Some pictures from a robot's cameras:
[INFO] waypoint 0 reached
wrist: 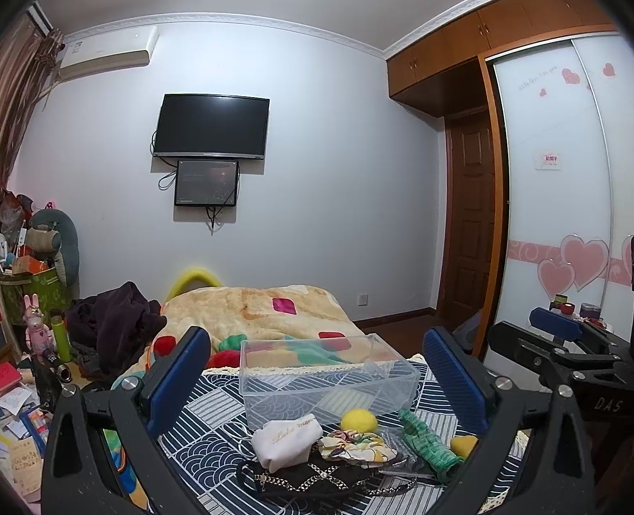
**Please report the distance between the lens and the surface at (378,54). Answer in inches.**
69.5 inches

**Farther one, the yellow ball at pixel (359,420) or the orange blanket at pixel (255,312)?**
the orange blanket

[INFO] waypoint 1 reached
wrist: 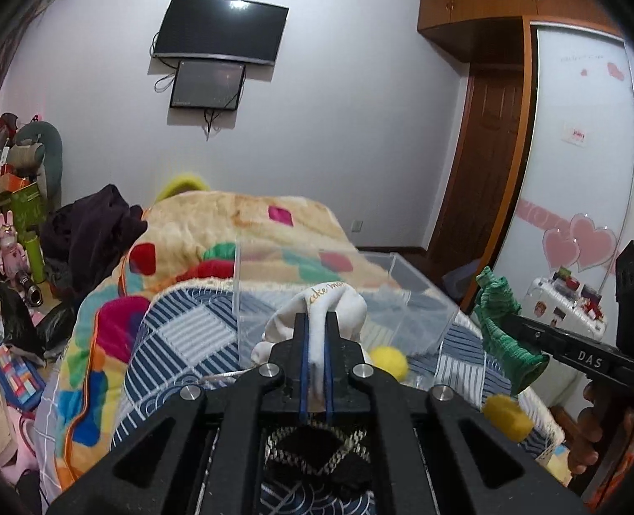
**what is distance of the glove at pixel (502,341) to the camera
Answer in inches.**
6.5 inches

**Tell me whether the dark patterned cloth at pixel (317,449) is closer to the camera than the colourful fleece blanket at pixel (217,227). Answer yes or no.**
yes

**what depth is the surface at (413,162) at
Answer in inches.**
76.2 inches

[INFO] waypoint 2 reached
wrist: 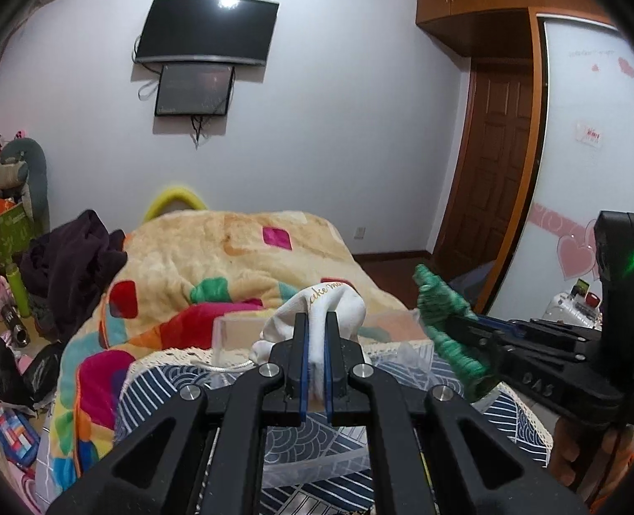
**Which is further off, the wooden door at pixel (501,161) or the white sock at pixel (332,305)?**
the wooden door

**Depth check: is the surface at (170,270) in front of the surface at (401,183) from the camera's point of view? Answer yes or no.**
yes

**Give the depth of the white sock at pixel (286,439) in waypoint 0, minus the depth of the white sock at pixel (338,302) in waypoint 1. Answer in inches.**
3.0 inches

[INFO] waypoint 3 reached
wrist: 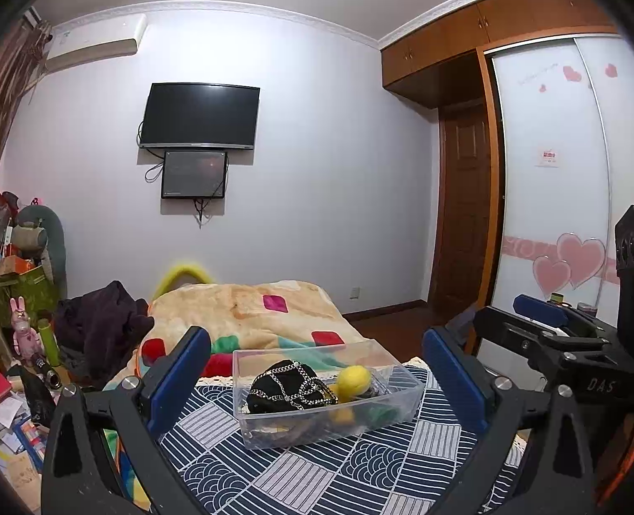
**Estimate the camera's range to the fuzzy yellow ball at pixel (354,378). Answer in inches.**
12.3 inches

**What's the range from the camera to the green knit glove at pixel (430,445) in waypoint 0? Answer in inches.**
8.4 inches

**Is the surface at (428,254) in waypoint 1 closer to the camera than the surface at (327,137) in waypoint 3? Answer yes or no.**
no

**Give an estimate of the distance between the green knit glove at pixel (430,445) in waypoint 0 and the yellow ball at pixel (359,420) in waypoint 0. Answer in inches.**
3.9 inches

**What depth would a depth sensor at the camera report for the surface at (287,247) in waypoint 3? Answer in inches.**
68.5 inches

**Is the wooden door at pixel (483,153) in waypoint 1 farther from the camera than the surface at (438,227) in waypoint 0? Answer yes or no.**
no

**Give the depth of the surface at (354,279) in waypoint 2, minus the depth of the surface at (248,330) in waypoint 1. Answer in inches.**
18.2 inches

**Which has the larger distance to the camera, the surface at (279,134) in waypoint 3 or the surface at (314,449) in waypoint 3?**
the surface at (279,134) in waypoint 3

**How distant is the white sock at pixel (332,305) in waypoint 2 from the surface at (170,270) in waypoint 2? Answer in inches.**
21.3 inches

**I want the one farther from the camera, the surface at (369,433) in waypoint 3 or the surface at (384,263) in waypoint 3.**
the surface at (384,263) in waypoint 3

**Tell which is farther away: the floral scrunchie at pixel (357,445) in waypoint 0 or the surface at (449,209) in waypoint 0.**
the surface at (449,209) in waypoint 0

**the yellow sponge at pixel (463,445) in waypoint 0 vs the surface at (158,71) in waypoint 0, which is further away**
the surface at (158,71) in waypoint 0

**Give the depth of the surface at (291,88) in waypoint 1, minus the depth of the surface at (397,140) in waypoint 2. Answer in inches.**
-13.8 inches

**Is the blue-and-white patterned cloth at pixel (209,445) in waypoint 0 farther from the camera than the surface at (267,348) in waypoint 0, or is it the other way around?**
the surface at (267,348) in waypoint 0

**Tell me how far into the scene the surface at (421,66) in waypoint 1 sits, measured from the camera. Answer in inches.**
60.1 inches

